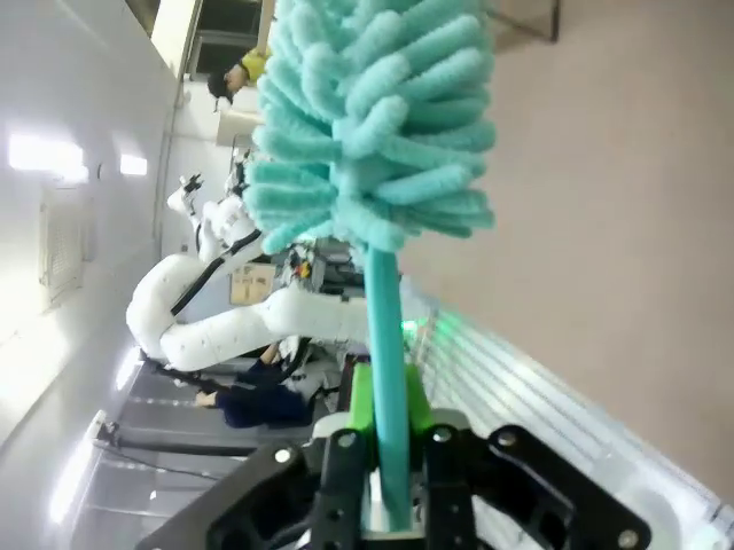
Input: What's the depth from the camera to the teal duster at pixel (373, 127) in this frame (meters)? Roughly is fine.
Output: 0.10 m
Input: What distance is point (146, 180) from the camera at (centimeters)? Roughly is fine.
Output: 441 cm
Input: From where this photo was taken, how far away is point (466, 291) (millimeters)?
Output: 588 mm
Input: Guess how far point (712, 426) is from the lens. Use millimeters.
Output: 215 mm
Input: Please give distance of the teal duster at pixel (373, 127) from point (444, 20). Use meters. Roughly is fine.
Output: 0.04 m
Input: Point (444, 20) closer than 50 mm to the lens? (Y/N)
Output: N
